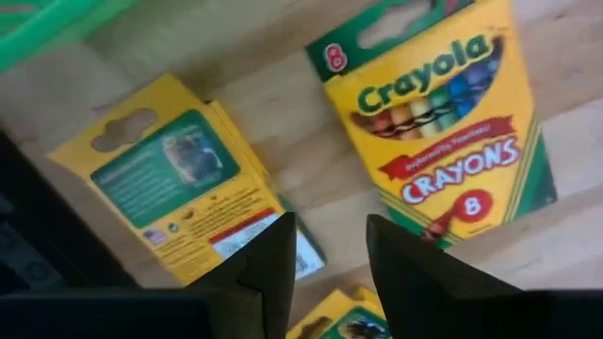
The sideways correction needed to align the end effector with the green-and-yellow crayon box at (430,94) is 4.2 cm right.
The z-distance from the camera to the green-and-yellow crayon box at (430,94) is 12.6 cm.
As shown by the wrist cam, the gripper reaches the green-and-yellow crayon box at (430,94) in aim by moving up.
